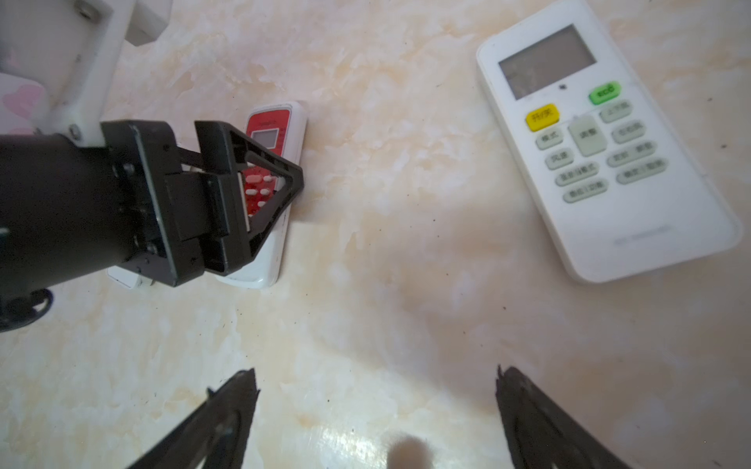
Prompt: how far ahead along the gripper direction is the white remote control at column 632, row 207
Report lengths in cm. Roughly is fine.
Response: It's 4 cm.

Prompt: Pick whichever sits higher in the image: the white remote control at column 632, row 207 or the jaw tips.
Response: The white remote control at column 632, row 207 is higher in the image.

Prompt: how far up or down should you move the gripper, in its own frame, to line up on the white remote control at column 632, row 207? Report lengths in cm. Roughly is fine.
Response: You'd move 5 cm up.

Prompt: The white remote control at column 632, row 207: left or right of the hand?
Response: Easy: right.

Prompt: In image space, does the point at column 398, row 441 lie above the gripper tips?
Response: No.

